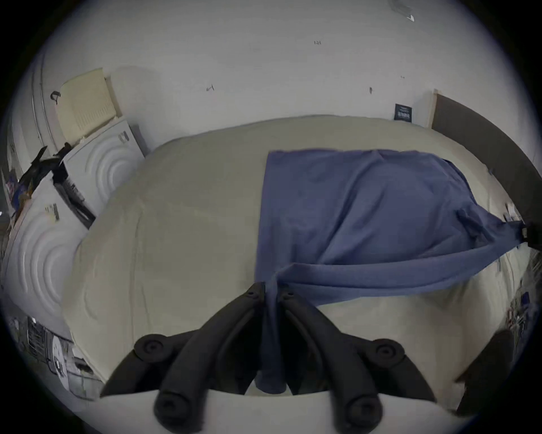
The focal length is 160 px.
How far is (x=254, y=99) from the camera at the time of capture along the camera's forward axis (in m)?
0.756

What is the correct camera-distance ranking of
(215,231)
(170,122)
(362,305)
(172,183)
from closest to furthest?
(362,305) → (215,231) → (172,183) → (170,122)

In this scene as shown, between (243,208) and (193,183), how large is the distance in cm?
20.0

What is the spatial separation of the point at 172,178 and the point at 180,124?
26.56 inches

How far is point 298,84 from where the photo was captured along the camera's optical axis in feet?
2.249

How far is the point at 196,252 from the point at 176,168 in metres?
0.404

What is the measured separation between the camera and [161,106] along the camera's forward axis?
2.343ft

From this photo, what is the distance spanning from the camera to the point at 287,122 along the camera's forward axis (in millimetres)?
706

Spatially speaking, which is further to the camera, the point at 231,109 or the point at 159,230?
the point at 231,109

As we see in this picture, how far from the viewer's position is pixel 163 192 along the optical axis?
394 millimetres

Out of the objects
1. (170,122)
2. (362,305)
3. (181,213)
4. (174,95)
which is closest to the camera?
(362,305)

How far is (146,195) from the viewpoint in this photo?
40.9 cm

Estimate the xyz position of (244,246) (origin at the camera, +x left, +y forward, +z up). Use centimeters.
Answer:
(4.2, 24.1, -4.4)

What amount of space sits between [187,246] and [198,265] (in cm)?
4.9

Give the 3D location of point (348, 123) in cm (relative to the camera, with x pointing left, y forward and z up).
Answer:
(-37.6, 63.6, 46.0)

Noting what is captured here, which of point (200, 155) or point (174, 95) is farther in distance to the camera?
point (174, 95)

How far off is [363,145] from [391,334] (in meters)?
0.518

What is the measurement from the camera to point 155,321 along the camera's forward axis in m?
0.169

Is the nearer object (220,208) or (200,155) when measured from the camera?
(220,208)

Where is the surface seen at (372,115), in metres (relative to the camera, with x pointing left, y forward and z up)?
(-0.664, 0.771, 0.672)

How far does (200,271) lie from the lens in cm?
22.1

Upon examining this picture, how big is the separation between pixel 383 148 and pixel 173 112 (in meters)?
1.148

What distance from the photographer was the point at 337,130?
22.09 inches
